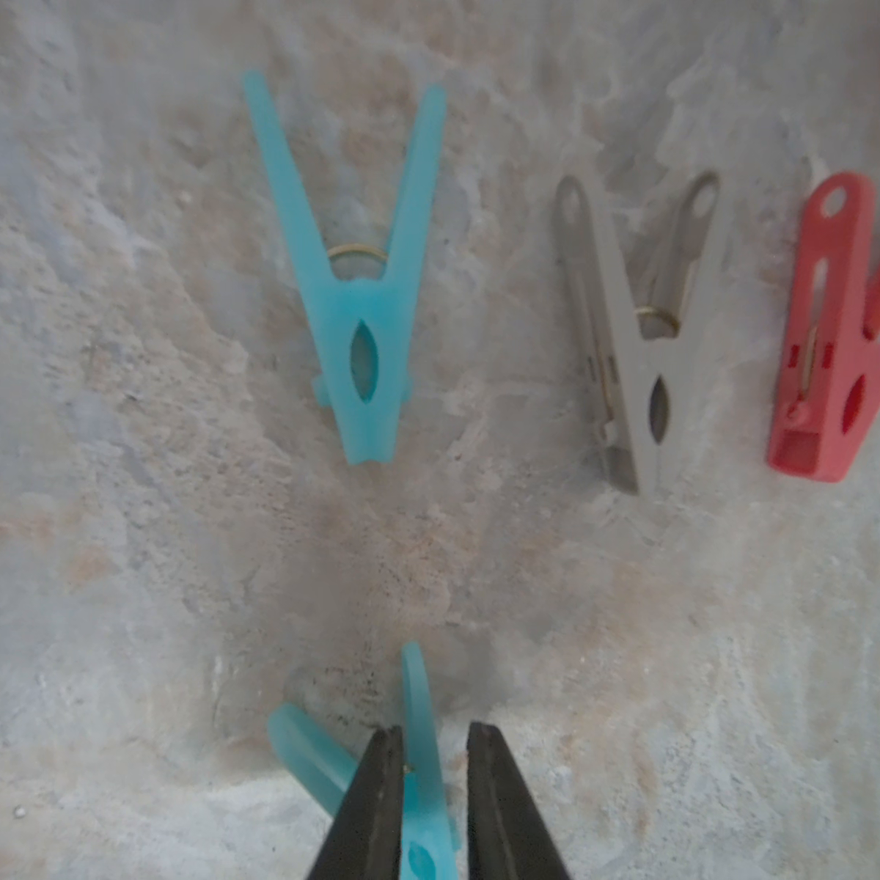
How far must the end effector move forward until its tips are level with the red clothespin near 854,325?
[A] 2 centimetres
[B] 4 centimetres
Answer: [B]
does the gripper need to shift right to line up with the red clothespin near 854,325
[A] No
[B] Yes
Answer: [B]
From the gripper's perspective, how far above or below its aim is the red clothespin near 854,325?
[A] down by 7 centimetres
[B] up by 7 centimetres
Answer: [B]
